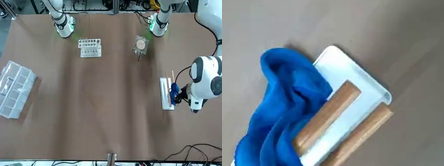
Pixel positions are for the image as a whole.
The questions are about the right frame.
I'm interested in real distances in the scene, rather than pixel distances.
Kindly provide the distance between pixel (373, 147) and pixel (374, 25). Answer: 16.4 centimeters
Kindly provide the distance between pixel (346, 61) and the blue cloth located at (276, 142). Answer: 14.2 centimeters
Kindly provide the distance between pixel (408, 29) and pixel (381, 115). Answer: 12.9 centimeters
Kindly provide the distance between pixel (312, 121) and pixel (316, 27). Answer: 14.6 centimeters
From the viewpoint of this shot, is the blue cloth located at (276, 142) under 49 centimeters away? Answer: yes
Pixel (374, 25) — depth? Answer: 30.0 centimeters
